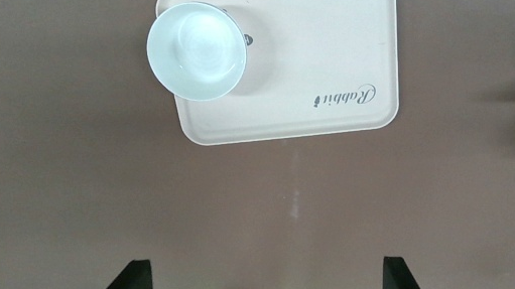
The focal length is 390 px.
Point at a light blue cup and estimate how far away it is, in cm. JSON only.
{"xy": [196, 47], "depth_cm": 50.8}
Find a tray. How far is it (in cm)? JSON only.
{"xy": [322, 74], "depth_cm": 53.6}
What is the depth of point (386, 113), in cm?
55.4
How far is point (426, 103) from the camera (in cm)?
55.0
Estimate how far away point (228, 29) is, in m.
0.492
